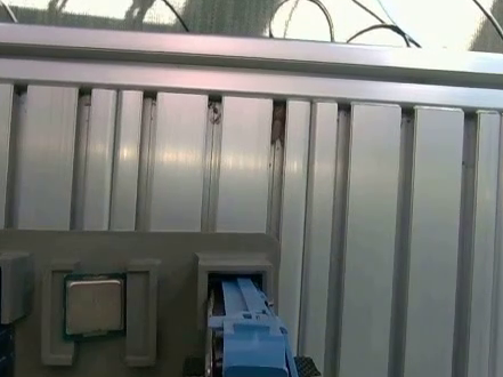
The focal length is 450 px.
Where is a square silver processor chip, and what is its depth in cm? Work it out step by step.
Pixel: (94, 299)
Endpoints: (65, 306), (122, 306)
Size in the image = 122 - 65 = 57 px
Actual size ~ 3.1 cm
Distance from the camera = focal length * actual size / size in the image = 450 * 3.1 / 57 = 24.5 cm
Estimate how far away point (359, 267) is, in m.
0.277
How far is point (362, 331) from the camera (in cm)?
27.6
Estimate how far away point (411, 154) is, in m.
0.281
